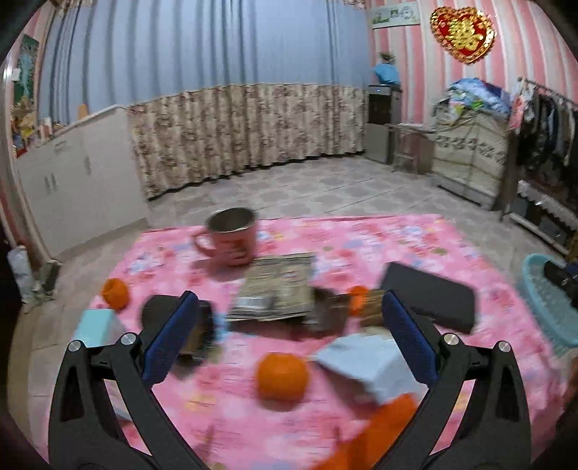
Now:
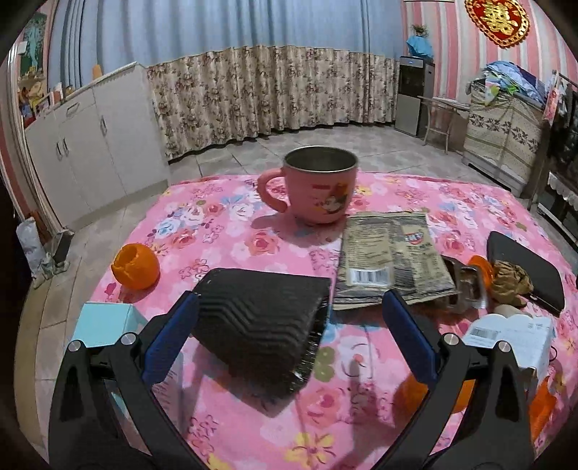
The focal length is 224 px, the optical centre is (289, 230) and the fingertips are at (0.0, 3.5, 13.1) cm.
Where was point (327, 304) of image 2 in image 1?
[213, 318]
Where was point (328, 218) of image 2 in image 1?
[237, 262]
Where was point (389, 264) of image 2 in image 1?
[266, 294]
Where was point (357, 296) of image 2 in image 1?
[240, 313]
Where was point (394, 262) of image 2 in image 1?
[269, 293]
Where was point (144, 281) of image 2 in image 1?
[119, 303]
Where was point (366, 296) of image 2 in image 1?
[243, 314]
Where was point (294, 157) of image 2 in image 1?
[216, 218]
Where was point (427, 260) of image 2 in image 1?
[295, 291]
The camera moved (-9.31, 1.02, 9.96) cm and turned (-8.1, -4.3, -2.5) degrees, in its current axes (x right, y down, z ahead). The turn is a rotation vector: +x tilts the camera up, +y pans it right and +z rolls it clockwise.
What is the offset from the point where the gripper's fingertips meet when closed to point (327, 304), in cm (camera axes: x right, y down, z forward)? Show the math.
Match in image 1: (213, 318)
Lens distortion: too large to triangulate
Depth by eye ≈ 13.6 cm
Right of the camera ≈ 2.5 cm
Down from the camera ≈ 4.7 cm
From the fingertips = (right, down, depth) − fingertips = (2.5, 4.7, 13.6) − (0.0, 3.5, 13.1) = (2.5, 1.2, 0.5) cm
Would closing now pinch that exact spot? maybe
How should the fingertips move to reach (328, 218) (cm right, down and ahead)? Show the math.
Match in image 1: (237, 262)
Lens distortion: small
Corrected for the turn = (237, 262) rotated by (8.1, 4.3, 2.5) degrees = (254, 228)
Disparity in x = 254 − 328 = -74 px
Pixels from centre = 254 − 289 = -35 px
Depth = (focal length × move right − pixels from centre × move ahead) / disparity = (224 × (-9.31) − (-35) × 9.96) / (-74) = (-2085.44 − (-348.6)) / (-74) = -1736.84 / (-74) = 23.5 cm
Right of the camera = (x − centre x) × depth / focal length = (328 − 289) × 23.5 / 224 = 4.1 cm
Down from the camera = (y − centre y) × depth / focal length = (218 − 230) × 23.5 / 224 = -1.3 cm
From the fingertips = (right, down, depth) − fingertips = (4.1, -1.3, 23.5) − (0.0, 3.5, 13.1) = (4.1, -4.8, 10.4) cm
Would closing now pinch that exact spot? no
